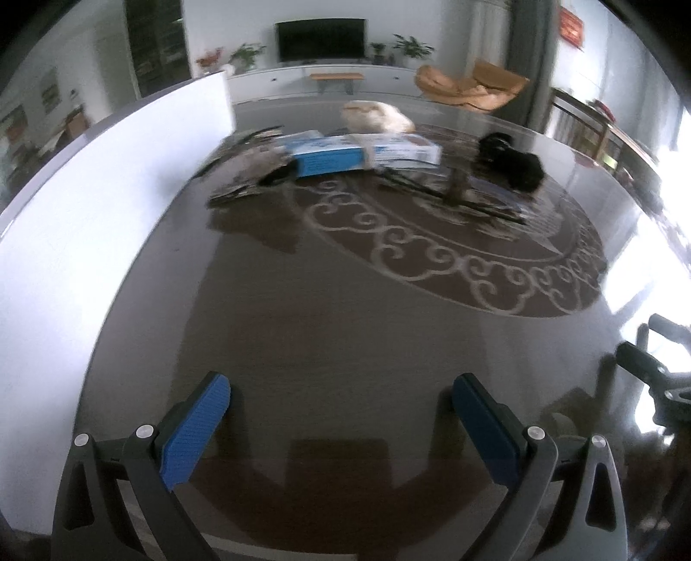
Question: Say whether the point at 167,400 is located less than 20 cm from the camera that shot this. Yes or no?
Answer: Yes.

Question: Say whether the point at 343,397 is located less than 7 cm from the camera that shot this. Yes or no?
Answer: No.

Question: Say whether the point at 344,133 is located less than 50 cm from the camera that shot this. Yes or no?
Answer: Yes.

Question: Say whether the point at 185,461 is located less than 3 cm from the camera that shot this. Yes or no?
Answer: No.

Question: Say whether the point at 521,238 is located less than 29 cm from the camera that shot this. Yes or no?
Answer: Yes.

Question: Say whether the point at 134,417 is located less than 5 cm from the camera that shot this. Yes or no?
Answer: No.

